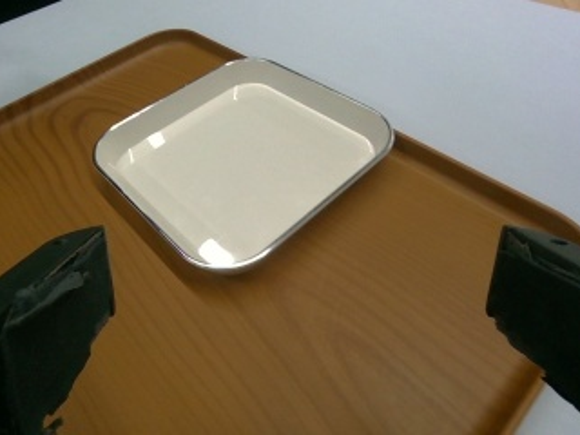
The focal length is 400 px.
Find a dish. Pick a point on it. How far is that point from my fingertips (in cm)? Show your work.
Where the fingertips would meet: at (296, 240), depth ≈ 11.2 cm
Dish: at (231, 160), depth ≈ 26.0 cm
Ahead = object depth - fingertip depth = 26.0 - 11.2 = 14.8 cm
Right of the fingertips ≈ -3.2 cm
Down from the fingertips ≈ -4.4 cm
Straight-line distance = √(ahead² + right² + down²) = √(14.8² + (-3.2)² + (-4.4)²) = 15.8 cm
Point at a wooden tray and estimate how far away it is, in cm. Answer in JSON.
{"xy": [341, 341], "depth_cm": 17.9}
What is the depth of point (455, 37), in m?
0.330
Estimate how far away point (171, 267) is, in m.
0.215
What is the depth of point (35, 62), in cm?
38.5
